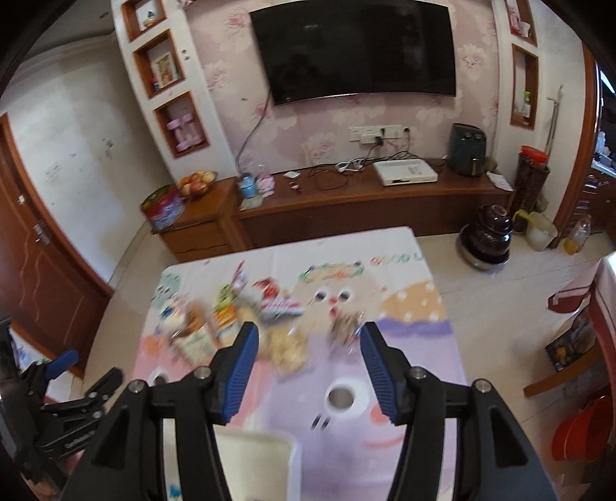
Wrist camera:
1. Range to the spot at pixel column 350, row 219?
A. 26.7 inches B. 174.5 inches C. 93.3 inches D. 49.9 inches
D
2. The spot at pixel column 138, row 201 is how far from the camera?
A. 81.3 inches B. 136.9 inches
A
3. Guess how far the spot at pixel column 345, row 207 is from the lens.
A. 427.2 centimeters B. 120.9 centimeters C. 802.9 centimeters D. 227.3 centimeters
B
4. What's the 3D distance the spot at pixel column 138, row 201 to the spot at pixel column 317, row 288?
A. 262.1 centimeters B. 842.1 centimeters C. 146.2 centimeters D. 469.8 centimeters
A
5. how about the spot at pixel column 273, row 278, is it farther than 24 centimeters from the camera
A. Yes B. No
A
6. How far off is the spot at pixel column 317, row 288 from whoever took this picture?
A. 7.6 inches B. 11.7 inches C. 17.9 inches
C
